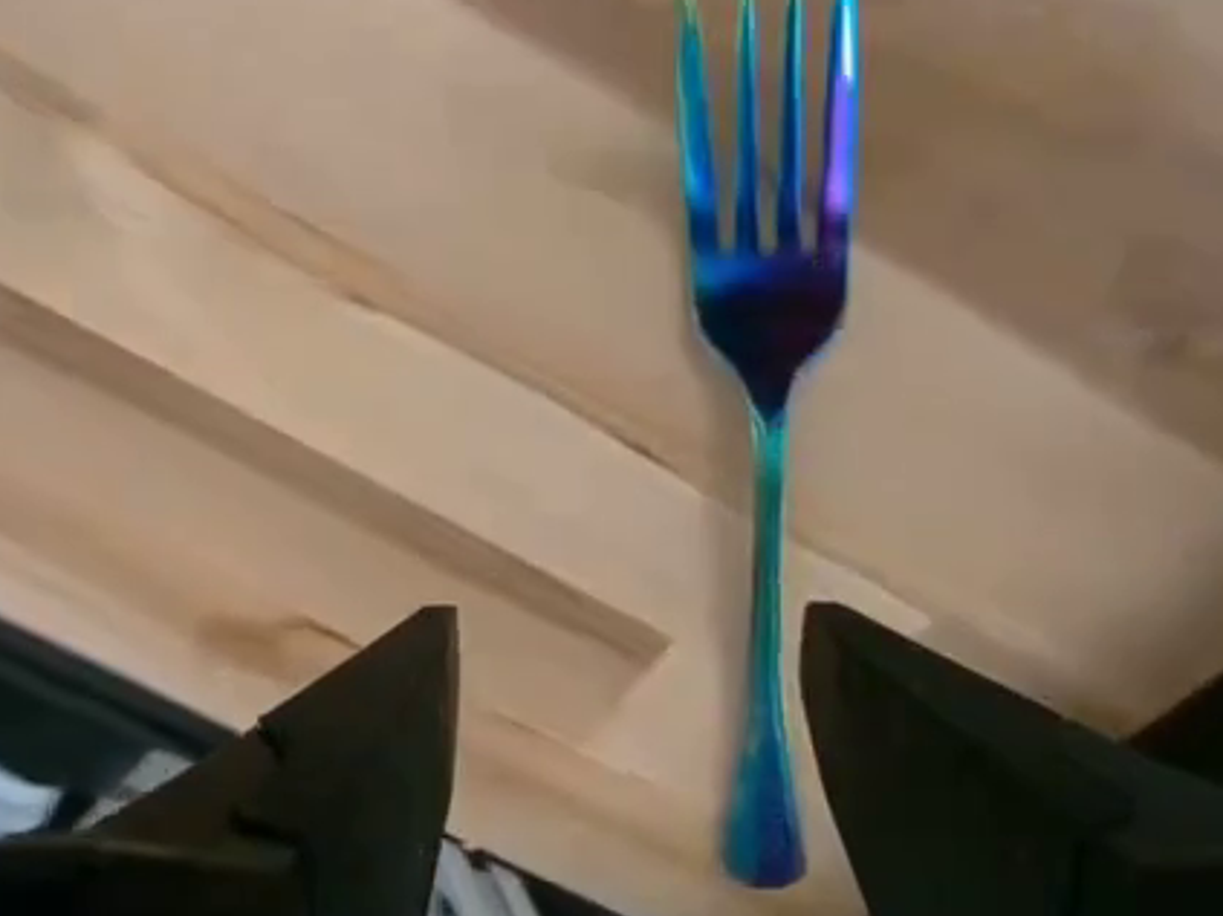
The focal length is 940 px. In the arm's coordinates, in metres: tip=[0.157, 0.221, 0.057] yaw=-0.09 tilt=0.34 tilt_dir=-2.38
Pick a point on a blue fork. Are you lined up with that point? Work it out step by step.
Blue fork: at (770, 394)
Going straight down, the gripper lands at: (702, 357)
Gap right in the picture ≈ 0.013 m
Gap up in the picture ≈ -0.006 m
Picture right, in the arm's axes = (cos(yaw), sin(yaw)) = (cos(-0.09), sin(-0.09)) = (0.996, -0.090)
Picture up, in the arm's axes = (-sin(yaw), cos(yaw)) = (0.090, 0.996)
Move = gap right × picture right + gap up × picture up = 0.013 × (0.996, -0.090) + (-0.006) × (0.090, 0.996) = (0.012, -0.007) m
New position = tip + move = (0.157, 0.221) + (0.012, -0.007) = (0.169, 0.214) m
Length of the move = √(0.012² + (-0.007)²) = 0.014 m
Lined up (within 0.02 m)? 0.014 < 0.02, so yes
